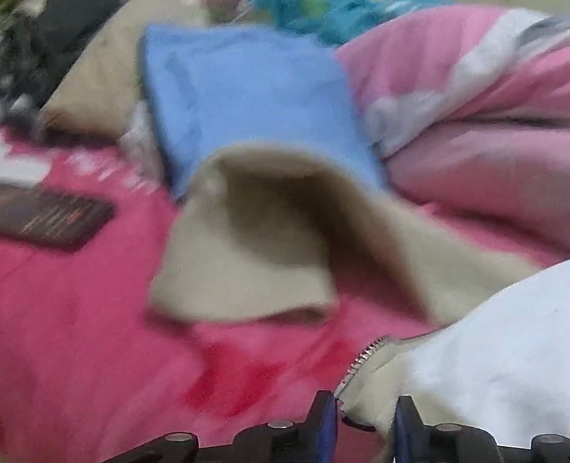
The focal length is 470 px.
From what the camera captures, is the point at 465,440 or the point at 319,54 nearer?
the point at 465,440

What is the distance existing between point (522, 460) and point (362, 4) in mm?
831

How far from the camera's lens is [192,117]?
430 millimetres

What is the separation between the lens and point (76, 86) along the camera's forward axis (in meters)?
0.474

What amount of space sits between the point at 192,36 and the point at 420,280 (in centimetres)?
40.4

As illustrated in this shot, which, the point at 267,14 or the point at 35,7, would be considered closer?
the point at 35,7

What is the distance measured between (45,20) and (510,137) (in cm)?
59.8

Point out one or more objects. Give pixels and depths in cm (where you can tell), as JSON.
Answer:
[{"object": "beige sleeve", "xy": [264, 236]}, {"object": "phone", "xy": [20, 208], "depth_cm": 31.2}, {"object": "heaped pink quilt", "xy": [552, 136], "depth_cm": 41.7}]

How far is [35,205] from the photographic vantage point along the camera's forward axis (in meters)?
0.321

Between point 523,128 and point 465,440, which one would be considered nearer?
point 465,440

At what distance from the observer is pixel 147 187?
38.7cm

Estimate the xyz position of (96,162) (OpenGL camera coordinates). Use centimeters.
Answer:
(-18.1, 6.9, -41.8)

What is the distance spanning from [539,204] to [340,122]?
23.2cm

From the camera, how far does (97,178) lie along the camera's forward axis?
1.275 ft

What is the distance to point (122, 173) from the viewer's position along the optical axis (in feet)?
1.324

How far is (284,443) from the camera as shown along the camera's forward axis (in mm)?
93

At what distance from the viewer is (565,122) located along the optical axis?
43.3 cm

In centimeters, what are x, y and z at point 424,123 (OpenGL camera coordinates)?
(14.7, 12.1, -48.3)
